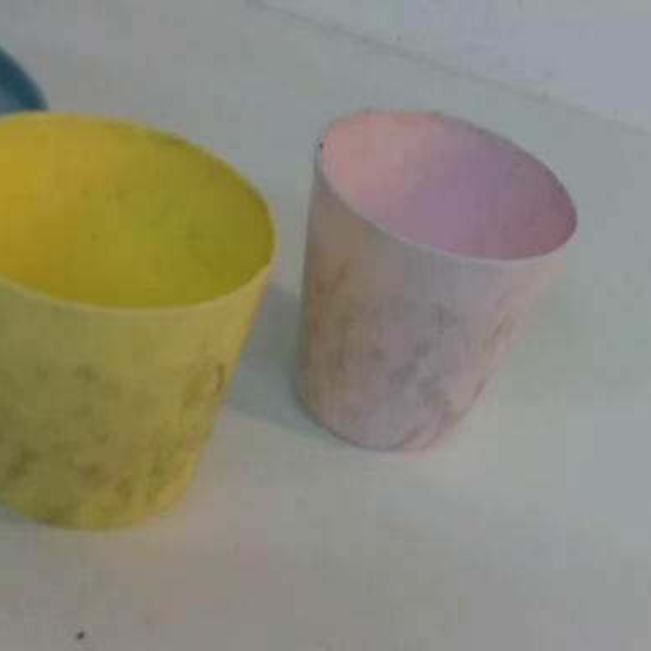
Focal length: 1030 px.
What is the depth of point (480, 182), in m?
0.37
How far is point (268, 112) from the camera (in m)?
0.55
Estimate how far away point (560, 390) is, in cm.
44.9
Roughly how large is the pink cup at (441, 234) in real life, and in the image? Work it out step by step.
True size ≈ 12.0 cm
Opposite edges: (420, 449), (453, 118)
Size in pixels = √((453 - 420)² + (449 - 118)²) = 333 px
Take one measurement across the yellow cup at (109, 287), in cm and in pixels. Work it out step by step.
True size ≈ 12.2 cm
Opposite edges: (79, 114), (151, 518)
Size in pixels = √((151 - 79)² + (518 - 114)²) = 410 px
